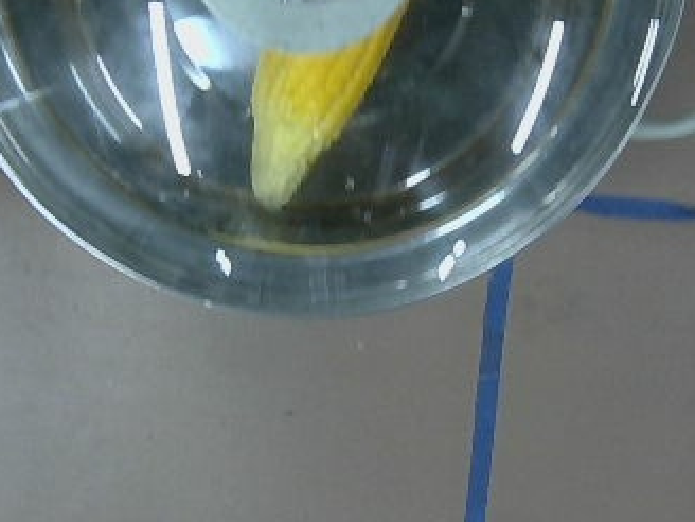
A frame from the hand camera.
Can you tell how far the corn near column 316, row 92 is from the camera? 35.8 cm.
please estimate depth for the lid near column 530, row 28 38.2 cm.
Can you measure point column 299, row 196 to the corn near column 316, row 92? 4.8 cm.
What distance separates point column 513, row 68 from the camera? 38.4 cm.
Could you check if point column 138, row 453 is closer to the camera than 80 cm? Yes.
